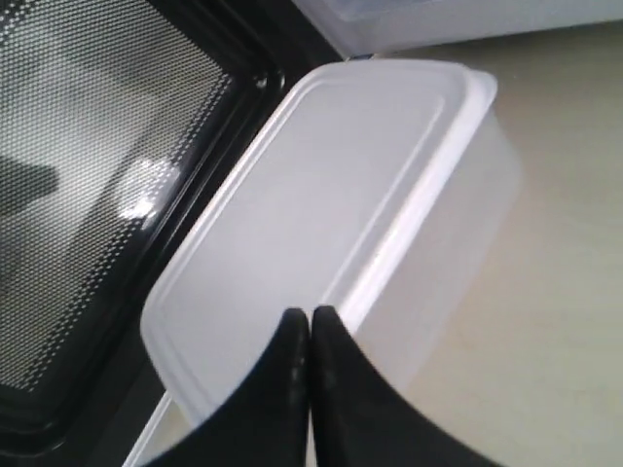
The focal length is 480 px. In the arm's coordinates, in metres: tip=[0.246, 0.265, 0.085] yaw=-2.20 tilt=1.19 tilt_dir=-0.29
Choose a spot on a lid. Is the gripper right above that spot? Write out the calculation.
Lid: at (318, 211)
Where the gripper would land: (479, 437)
Offset right in the picture: about -0.026 m
Offset up in the picture: about 0.084 m
Picture right, in the arm's axes = (cos(yaw), sin(yaw)) = (cos(-2.20), sin(-2.20)) = (-0.589, -0.808)
Picture up, in the arm's axes = (-sin(yaw), cos(yaw)) = (0.808, -0.589)
Move = offset right * picture right + offset up * picture up = -0.026 * (-0.589, -0.808) + 0.084 * (0.808, -0.589) = (0.083, -0.028) m
Target = tip + move = (0.246, 0.265) + (0.083, -0.028) = (0.329, 0.237) m
Distance to move = sqrt(0.083^2 + (-0.028)^2) = 0.088 m
Lined up (within 0.02 m)? 0.088 >= 0.02, so no
